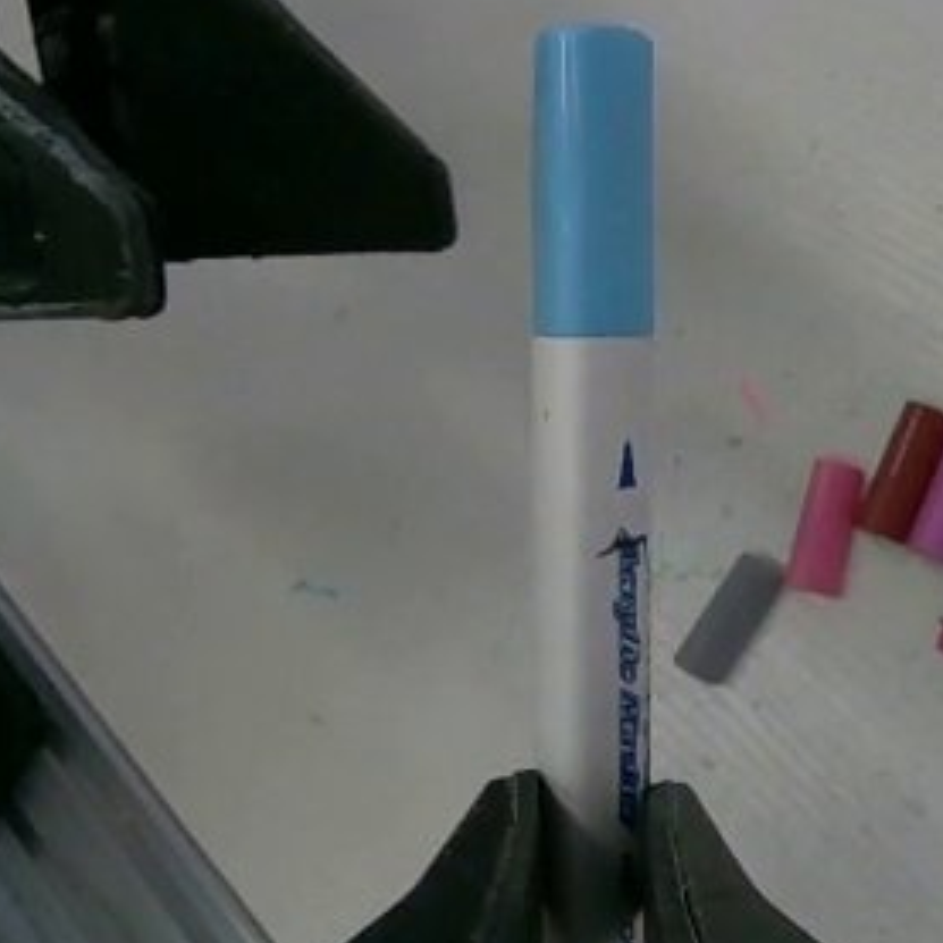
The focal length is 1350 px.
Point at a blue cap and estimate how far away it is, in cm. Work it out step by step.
Location: (590, 73)
Edge pixels: (592, 25), (592, 335)
Span in the image = 335 − 25 = 310 px
Physical span ≈ 2.9 cm
Distance from the camera = focal length × physical span / span in the image = 1350 × 2.9 / 310 = 12.6 cm
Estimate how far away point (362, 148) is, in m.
0.198
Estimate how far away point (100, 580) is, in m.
0.424
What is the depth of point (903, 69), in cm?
31.2
